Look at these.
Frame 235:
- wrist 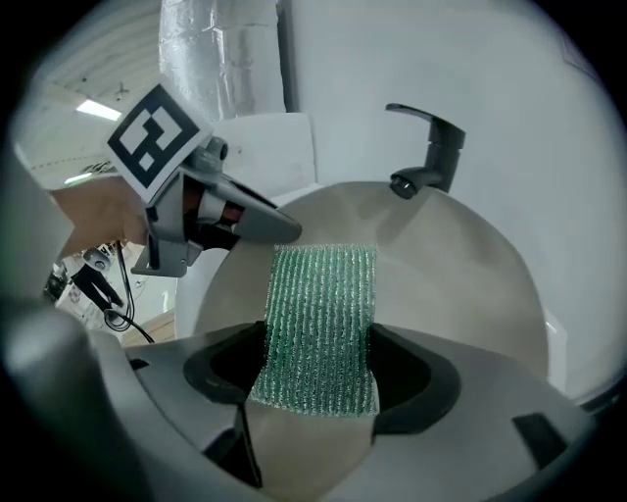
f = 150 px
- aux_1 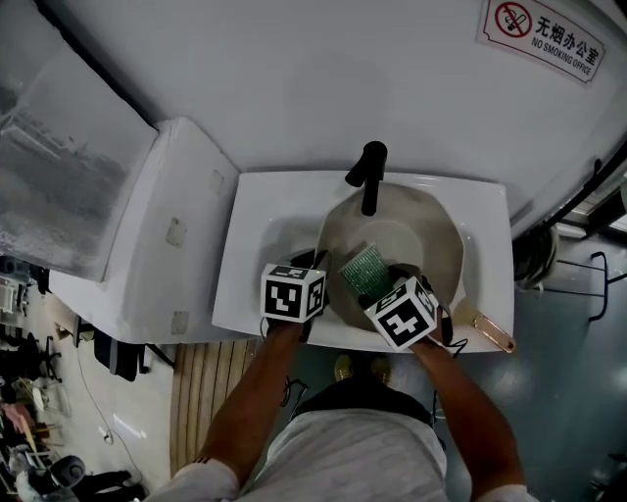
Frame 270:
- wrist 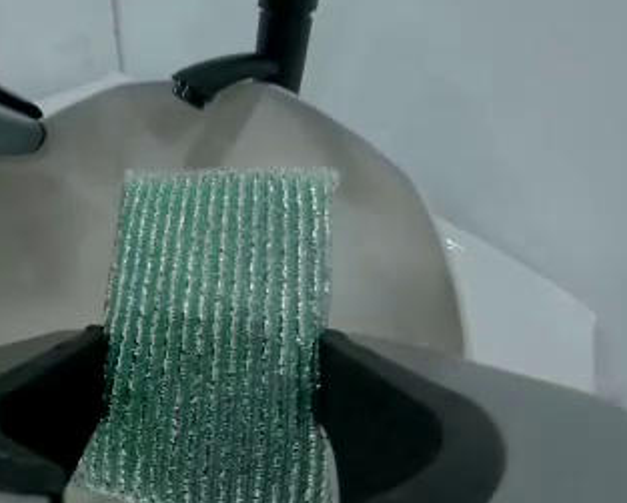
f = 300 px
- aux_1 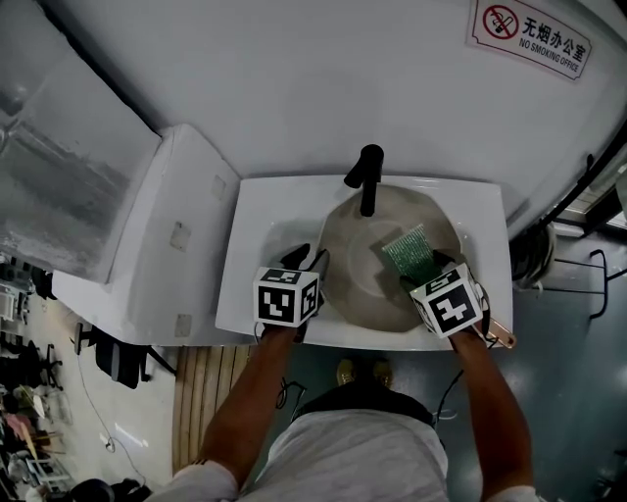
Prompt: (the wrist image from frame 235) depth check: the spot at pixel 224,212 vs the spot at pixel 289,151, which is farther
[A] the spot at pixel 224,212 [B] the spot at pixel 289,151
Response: [B]

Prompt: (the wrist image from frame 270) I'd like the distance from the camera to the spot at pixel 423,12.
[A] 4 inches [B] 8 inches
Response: [B]

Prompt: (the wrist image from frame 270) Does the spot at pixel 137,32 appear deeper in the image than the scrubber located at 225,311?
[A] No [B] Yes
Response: [B]

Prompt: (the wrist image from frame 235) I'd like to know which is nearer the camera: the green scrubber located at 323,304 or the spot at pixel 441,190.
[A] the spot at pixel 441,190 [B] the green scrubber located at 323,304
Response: [B]

